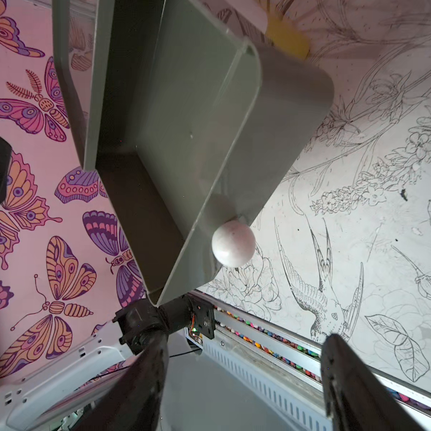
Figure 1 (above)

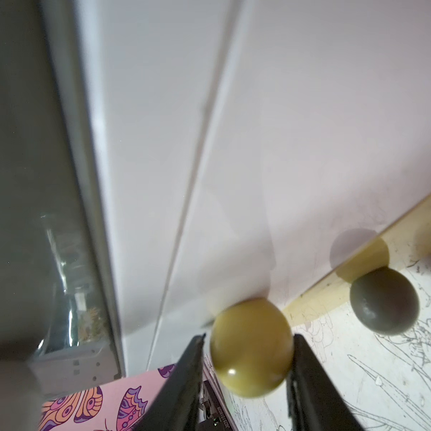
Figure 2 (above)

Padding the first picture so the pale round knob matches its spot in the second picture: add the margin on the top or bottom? Top
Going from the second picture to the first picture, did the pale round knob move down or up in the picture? Up
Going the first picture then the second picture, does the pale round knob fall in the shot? Yes
